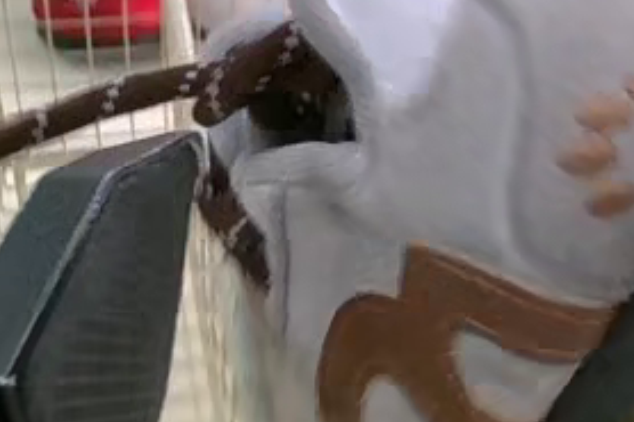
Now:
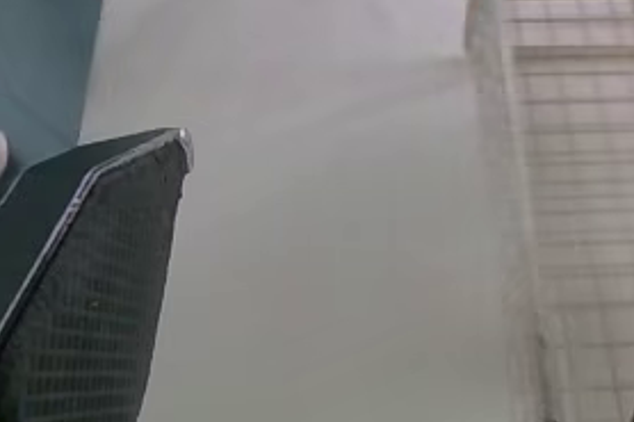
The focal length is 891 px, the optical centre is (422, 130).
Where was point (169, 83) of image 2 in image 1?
out of view
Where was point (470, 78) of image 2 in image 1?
hidden
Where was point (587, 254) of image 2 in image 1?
hidden
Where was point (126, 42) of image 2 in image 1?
out of view
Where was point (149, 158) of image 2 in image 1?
on the gripper
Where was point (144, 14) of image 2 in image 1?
out of view
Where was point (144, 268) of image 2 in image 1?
on the gripper
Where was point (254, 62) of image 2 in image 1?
out of view
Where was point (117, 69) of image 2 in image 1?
out of view
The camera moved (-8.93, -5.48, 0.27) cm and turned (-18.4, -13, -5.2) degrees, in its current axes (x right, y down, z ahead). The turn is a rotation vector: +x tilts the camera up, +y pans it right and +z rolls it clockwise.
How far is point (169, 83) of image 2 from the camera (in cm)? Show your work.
In image 1: out of view, so can't triangulate
Depth by eye ≈ 35.5 cm
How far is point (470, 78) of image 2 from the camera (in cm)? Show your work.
In image 1: hidden, so can't triangulate
Depth by eye ≈ 35.8 cm
